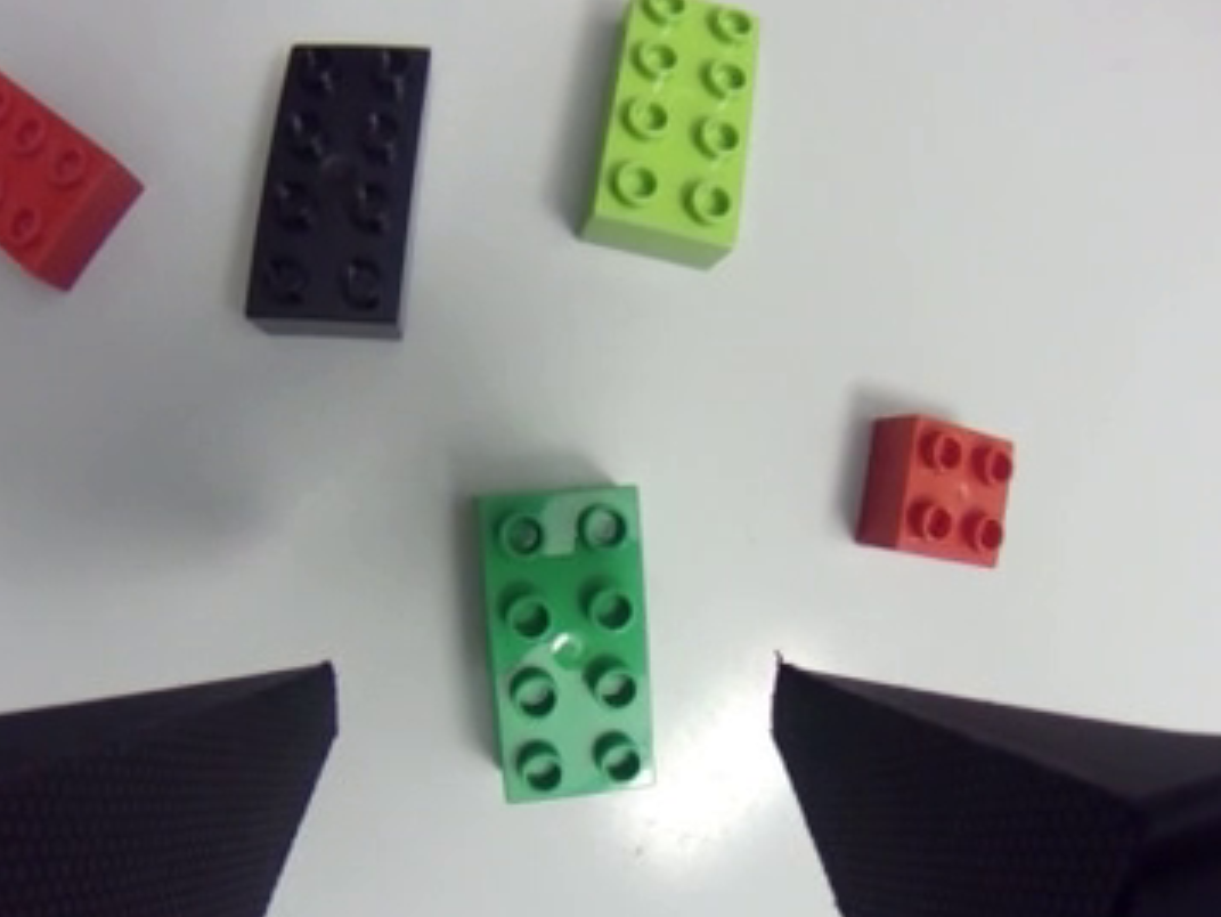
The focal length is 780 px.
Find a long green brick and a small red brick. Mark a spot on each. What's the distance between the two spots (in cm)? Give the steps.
Long green brick: pixel (569, 634), depth ~ 15.1 cm
Small red brick: pixel (938, 487), depth ~ 16.4 cm
Difference in the image plane ~ 8.9 cm
Depth difference = 16.4 - 15.1 = 1.3 cm
Distance = sqrt(difference in the image plane**2 + depth difference**2) = sqrt(8.9**2 + 1.3**2) = 9.0 cm
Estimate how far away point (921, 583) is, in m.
0.183
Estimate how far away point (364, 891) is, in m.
0.164
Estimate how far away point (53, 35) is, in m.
0.149
